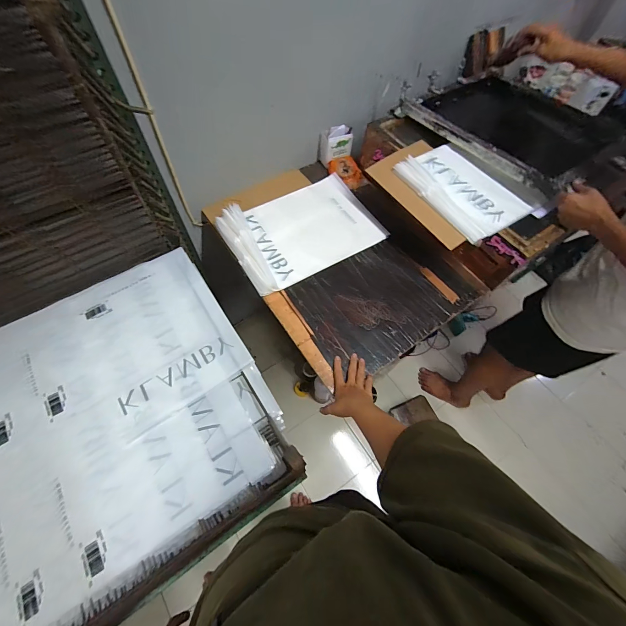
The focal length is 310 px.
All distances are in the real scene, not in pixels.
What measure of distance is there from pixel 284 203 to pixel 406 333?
1.844ft

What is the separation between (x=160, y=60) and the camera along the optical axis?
2.319 ft

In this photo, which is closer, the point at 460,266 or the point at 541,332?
the point at 460,266

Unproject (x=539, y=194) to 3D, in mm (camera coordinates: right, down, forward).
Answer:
(570, -302, 790)

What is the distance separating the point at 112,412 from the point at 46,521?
0.640ft

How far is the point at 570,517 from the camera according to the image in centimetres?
141.2

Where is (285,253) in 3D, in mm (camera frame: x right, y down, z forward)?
(-80, -173, 891)

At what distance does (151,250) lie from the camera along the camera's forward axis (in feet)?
2.654

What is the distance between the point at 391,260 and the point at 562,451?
54.62 inches

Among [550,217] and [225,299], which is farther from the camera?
[225,299]

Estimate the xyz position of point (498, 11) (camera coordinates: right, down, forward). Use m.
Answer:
(0.661, -1.077, 1.090)

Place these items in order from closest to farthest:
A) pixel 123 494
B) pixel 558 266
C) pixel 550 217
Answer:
pixel 123 494 < pixel 550 217 < pixel 558 266

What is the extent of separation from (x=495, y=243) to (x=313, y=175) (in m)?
0.667

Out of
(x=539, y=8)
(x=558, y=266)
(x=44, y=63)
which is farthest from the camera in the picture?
(x=558, y=266)

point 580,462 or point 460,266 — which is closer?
point 460,266

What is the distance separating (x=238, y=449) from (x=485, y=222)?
0.771 meters

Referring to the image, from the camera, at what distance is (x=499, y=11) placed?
1092 mm

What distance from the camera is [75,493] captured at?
0.574m

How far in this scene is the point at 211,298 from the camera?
0.821 metres

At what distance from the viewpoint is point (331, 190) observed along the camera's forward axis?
102.0cm

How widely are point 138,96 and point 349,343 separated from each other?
73.5 centimetres

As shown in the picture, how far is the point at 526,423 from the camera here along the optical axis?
5.002ft

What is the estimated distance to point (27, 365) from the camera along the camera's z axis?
67.8 centimetres
